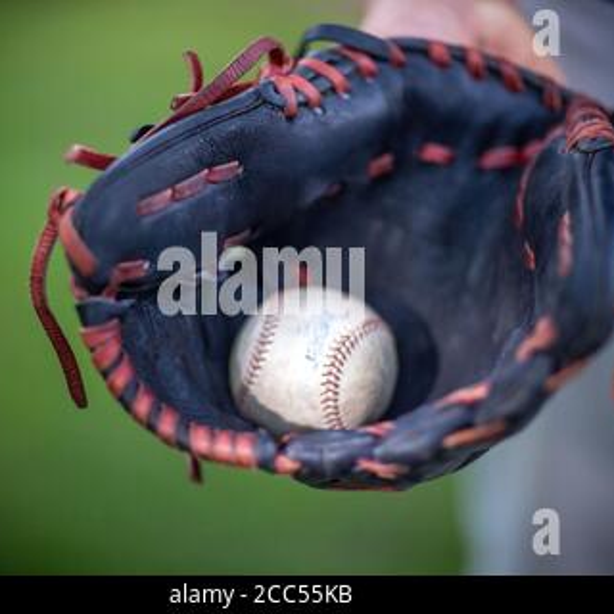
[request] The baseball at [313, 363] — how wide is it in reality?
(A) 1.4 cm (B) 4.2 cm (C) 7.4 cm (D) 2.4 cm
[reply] (C) 7.4 cm
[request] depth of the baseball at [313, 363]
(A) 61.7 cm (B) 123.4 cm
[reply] (A) 61.7 cm
